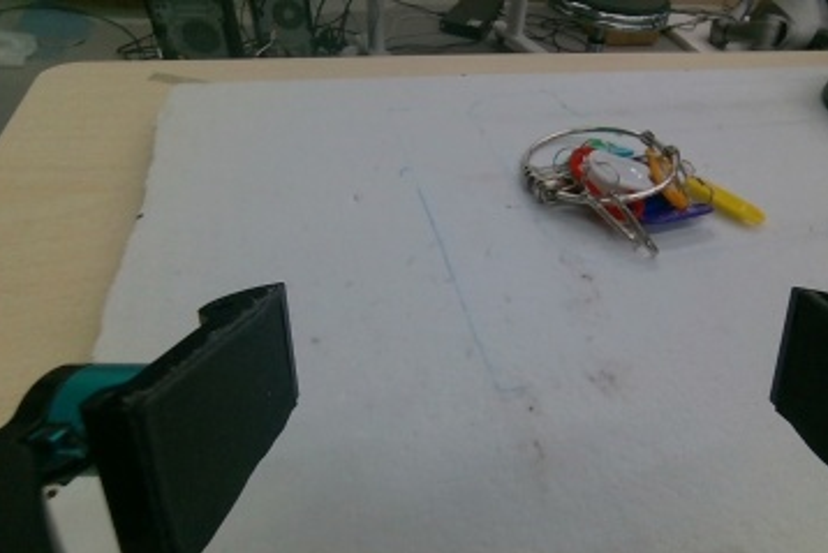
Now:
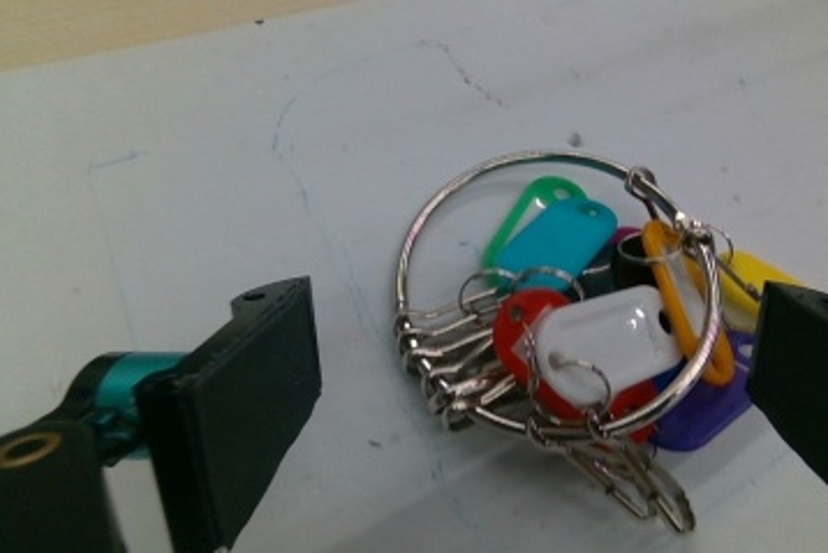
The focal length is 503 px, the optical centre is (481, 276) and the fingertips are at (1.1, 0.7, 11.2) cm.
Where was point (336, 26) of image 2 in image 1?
[500, 80]
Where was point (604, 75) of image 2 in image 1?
[638, 112]
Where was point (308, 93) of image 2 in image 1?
[485, 100]
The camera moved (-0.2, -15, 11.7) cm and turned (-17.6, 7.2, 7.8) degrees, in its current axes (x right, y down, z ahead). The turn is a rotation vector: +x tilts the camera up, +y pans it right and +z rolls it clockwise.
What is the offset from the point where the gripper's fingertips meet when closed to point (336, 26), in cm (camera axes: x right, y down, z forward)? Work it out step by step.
In image 1: (500, 80)
Lens distortion: small
Without the rotation = (500, 80) rotated by (17.6, -7.2, -7.8) degrees = (389, -128)
Shift in y = -128 - 26 = -154 px
Pixels from centre = -128 - 276 = -404 px
Depth = (focal length × move down - pixels from centre × move ahead) / shift = (503 × (-15) - (-404) × 11.7) / (-154) = (-7545 - (-4726.8)) / (-154) = -2818.2 / (-154) = 18.3 cm
Right of the camera = (x - centre x) × depth / focal length = (336 - 481) × 18.3 / 503 = -5.3 cm
Down from the camera = (y - centre y) × depth / focal length = (26 - 276) × 18.3 / 503 = -9.1 cm
Offset = (right, down, depth) - fingertips = (-5.3, -9.1, 18.3) - (1.1, 0.7, 11.2) = (-6.4, -9.8, 7.1) cm
Between the fingers? no
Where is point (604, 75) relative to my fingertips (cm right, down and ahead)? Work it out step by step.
In image 1: (638, 112)
Lens distortion: small
Without the rotation = (638, 112) rotated by (17.6, -7.2, -7.8) degrees = (553, -96)
Shift in y = -96 - 75 = -171 px
Pixels from centre = -96 - 276 = -372 px
Depth = (focal length × move down - pixels from centre × move ahead) / shift = (503 × (-15) - (-372) × 11.7) / (-171) = (-7545 - (-4352.4)) / (-171) = -3192.6 / (-171) = 18.7 cm
Right of the camera = (x - centre x) × depth / focal length = (604 - 481) × 18.7 / 503 = 4.6 cm
Down from the camera = (y - centre y) × depth / focal length = (75 - 276) × 18.7 / 503 = -7.5 cm
Offset = (right, down, depth) - fingertips = (4.6, -7.5, 18.7) - (1.1, 0.7, 11.2) = (3.5, -8.2, 7.5) cm
Between the fingers? no
